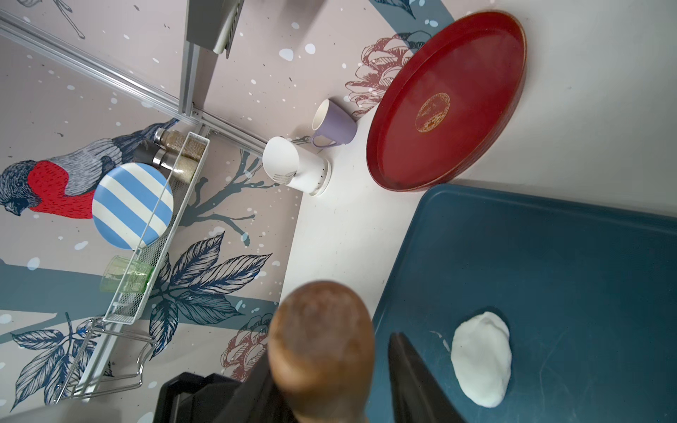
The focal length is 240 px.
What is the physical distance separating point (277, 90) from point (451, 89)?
446 mm

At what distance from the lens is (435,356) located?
0.288m

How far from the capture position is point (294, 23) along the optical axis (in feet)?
1.619

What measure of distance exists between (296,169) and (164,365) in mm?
568

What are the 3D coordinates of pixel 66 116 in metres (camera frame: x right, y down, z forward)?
(-0.669, -0.210, 0.579)

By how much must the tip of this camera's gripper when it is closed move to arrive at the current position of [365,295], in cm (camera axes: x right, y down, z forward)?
(4.6, 9.4, 33.2)

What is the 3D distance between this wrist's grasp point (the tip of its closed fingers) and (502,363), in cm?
21.5

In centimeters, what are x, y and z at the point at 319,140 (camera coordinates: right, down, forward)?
(-5.7, -18.0, 66.7)

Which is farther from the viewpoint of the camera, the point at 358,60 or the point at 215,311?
the point at 215,311

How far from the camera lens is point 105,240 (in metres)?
0.580

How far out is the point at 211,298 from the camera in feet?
2.236

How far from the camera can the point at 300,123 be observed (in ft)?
2.436

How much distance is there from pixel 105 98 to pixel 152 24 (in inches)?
10.10

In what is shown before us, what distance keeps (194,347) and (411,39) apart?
868 mm

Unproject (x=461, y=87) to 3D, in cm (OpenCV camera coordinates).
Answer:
(20.1, -18.6, 39.2)

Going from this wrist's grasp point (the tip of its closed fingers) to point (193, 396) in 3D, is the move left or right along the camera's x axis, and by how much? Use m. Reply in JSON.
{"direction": "left", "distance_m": 0.084}

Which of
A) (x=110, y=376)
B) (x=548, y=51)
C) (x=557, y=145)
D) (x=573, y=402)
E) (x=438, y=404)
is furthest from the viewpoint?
(x=110, y=376)

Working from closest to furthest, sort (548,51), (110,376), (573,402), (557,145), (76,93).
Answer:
1. (573,402)
2. (557,145)
3. (548,51)
4. (110,376)
5. (76,93)

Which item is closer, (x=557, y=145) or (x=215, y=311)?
(x=557, y=145)

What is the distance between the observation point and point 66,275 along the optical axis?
534 mm

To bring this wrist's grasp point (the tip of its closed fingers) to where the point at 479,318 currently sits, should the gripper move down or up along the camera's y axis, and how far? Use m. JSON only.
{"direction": "down", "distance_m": 0.058}

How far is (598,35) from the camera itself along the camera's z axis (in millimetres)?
259

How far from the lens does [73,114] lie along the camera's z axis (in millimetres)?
588

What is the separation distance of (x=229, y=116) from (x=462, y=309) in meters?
0.790

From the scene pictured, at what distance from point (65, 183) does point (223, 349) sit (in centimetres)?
54.5

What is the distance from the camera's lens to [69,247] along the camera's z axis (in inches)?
21.45

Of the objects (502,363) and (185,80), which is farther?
(185,80)
